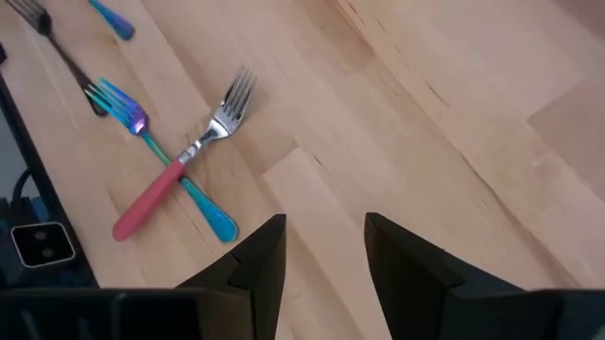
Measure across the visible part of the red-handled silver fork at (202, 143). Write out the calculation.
True span ~ 18.3 cm
Edge pixels: (125, 239), (255, 78)
Span in the image = sqrt((255 - 125)**2 + (239 - 78)**2) = 207 px
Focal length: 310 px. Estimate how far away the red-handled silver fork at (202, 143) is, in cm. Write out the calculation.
Depth = focal length * true span / span in the image = 310 * 18.3 / 207 = 27.4 cm
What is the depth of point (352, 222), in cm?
23.0
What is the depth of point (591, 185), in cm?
19.4
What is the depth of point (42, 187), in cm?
31.8
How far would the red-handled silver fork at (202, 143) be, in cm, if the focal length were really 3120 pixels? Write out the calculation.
Depth = focal length * true span / span in the image = 3120 * 18.3 / 207 = 275.8 cm
